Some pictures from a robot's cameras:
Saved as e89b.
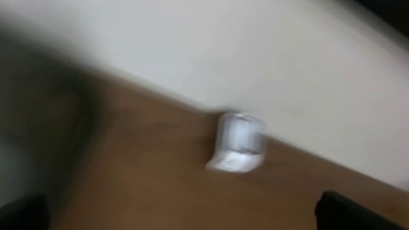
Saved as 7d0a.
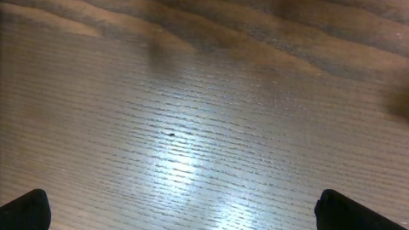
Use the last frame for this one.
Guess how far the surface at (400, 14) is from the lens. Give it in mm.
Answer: 157
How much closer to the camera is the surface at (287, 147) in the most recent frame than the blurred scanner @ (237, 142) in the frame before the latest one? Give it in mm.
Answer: 468
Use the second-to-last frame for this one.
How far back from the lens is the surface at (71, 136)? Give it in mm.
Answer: 512
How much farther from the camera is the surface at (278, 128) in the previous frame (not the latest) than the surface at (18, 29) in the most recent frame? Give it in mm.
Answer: 618
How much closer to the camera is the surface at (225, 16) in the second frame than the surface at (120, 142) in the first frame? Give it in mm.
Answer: 404
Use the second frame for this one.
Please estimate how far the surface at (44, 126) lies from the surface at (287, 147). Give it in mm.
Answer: 165
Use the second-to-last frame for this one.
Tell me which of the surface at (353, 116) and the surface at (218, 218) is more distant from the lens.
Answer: surface at (353, 116)
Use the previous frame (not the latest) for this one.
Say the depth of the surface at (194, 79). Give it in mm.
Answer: 631
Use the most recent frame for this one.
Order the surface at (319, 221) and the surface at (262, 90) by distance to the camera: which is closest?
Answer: surface at (319, 221)
